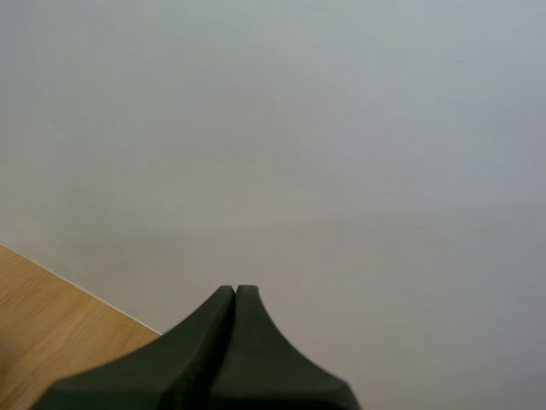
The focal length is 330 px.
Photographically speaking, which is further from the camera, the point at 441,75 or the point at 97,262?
the point at 97,262

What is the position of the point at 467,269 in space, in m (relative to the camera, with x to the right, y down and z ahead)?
(0.196, 0.062, 0.334)

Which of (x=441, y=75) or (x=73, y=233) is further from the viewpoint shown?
(x=73, y=233)

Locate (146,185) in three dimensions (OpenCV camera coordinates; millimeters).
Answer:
(-154, -27, 395)

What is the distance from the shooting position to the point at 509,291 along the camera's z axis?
0.333 meters

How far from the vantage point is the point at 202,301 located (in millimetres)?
459

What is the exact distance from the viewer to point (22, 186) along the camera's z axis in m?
0.457

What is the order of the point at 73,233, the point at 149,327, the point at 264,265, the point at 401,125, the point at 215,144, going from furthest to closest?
the point at 149,327, the point at 73,233, the point at 264,265, the point at 215,144, the point at 401,125

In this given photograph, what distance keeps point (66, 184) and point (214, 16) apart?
298 millimetres

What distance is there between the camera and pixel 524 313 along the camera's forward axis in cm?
34.0

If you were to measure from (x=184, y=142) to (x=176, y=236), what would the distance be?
12.8cm

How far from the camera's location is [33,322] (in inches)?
17.89

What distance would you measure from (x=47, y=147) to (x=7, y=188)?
0.403 feet

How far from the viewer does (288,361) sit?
2.52 inches

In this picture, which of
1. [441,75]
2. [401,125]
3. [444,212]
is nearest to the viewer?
[441,75]

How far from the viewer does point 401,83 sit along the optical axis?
0.273 meters

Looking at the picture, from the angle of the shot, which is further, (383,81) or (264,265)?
(264,265)

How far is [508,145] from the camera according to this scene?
0.274 m

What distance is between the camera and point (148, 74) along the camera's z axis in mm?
328

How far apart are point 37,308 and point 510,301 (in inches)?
23.70

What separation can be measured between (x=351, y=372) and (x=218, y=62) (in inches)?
16.29

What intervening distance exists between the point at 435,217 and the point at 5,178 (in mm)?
555

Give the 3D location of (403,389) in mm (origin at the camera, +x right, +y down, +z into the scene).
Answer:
(169, 240, 434)
